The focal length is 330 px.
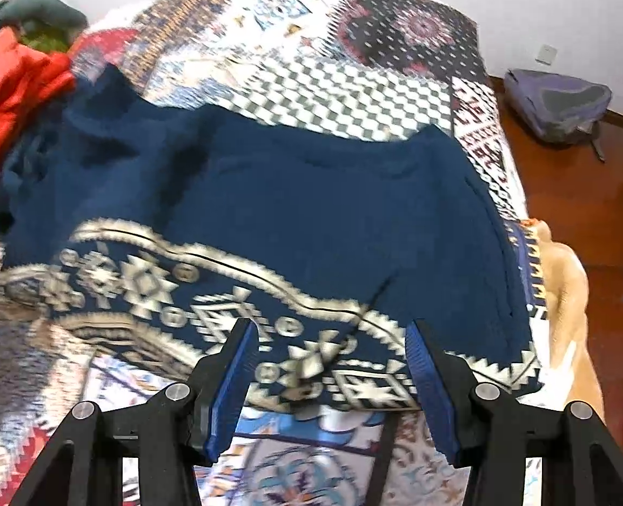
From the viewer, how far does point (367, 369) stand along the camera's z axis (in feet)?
0.520

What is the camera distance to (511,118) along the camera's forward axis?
1.070 m

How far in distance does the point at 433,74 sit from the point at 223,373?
0.466m

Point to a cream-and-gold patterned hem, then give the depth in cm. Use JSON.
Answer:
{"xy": [208, 299], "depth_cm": 18.2}

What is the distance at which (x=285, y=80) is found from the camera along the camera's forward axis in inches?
15.20

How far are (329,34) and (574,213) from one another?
38.15 inches

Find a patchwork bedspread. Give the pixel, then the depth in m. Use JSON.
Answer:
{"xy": [306, 488], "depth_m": 0.128}

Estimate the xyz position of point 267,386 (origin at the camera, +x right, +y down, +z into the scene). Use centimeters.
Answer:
(-2.4, 7.1, 16.6)

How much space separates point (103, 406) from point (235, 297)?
5.18 inches

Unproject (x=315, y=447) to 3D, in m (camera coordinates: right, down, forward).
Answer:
(0.001, 0.095, 0.142)

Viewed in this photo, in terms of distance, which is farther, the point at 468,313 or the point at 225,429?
the point at 468,313

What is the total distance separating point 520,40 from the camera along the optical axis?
0.956 metres

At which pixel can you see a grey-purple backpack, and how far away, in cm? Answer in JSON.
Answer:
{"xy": [555, 104], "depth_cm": 86.8}

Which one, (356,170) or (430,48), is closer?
(356,170)

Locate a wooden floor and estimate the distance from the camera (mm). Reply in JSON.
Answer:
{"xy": [604, 223], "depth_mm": 818}

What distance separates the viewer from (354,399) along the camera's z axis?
6.01 inches

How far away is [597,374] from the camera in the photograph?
598 mm

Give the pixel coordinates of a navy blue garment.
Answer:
(295, 212)

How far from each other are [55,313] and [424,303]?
0.269m

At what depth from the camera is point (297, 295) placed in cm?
17.7

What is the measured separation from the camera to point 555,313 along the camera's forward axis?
0.193 m

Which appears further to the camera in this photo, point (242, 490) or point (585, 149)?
point (585, 149)
